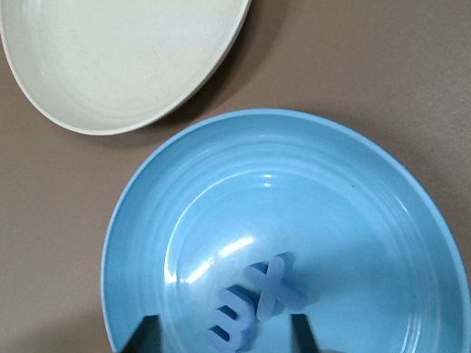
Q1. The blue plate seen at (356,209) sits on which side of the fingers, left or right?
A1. right

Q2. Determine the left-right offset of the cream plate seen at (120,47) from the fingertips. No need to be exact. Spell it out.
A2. left seventy-three millimetres

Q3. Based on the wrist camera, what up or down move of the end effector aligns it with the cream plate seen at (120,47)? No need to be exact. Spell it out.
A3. up one hundred fifty-three millimetres

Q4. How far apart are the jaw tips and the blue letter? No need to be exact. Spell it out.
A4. thirty-six millimetres

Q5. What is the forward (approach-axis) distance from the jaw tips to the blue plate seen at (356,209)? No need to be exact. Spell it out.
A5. eighteen millimetres

